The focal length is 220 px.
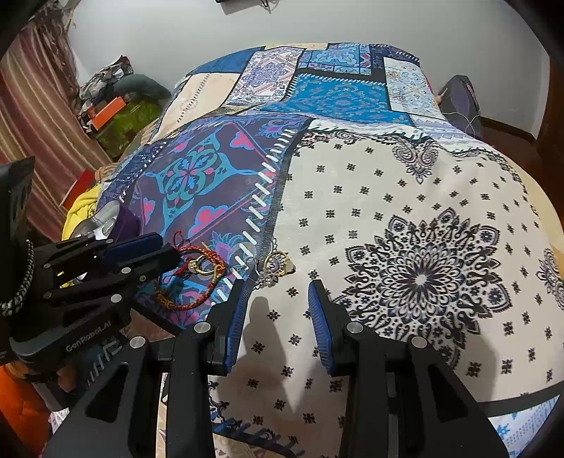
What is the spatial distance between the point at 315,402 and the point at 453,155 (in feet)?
0.67

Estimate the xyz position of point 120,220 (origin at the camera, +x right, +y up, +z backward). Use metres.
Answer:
(-0.149, 0.012, -0.172)

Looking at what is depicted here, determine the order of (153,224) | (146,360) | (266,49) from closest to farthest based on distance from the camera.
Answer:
(146,360)
(153,224)
(266,49)

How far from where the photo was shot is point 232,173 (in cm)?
18.6

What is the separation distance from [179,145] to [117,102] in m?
1.49

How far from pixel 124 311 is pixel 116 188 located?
0.25m

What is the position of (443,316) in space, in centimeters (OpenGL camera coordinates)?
(7.8, -3.9, -7.3)

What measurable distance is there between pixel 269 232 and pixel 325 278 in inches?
2.15

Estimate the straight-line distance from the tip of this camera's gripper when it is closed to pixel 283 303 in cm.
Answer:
1.1

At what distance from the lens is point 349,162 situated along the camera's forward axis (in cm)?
16.1

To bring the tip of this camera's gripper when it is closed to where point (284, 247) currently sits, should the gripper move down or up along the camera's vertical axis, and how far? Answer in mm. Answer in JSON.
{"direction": "up", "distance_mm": 26}

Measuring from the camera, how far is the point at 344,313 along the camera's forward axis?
0.09 meters

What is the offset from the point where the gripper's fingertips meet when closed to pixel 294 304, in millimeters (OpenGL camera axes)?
(12, -9, -5)

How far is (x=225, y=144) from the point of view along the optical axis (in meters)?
0.21

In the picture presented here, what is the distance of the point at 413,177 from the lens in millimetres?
144

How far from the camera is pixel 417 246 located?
114 millimetres

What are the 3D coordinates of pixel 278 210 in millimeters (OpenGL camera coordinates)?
(3, 17, -166)

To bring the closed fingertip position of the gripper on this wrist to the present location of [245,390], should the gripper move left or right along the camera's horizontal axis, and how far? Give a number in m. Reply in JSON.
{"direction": "left", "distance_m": 0.019}

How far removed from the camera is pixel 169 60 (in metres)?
1.07

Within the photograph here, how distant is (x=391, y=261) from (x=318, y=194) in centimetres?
7.4

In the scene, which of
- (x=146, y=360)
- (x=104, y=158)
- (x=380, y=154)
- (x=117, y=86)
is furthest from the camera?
(x=104, y=158)

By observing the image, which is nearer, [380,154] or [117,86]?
[380,154]

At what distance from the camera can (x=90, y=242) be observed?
13.6 cm

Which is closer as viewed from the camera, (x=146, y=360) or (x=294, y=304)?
(x=146, y=360)

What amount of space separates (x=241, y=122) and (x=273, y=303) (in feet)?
0.69

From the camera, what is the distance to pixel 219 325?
0.08m
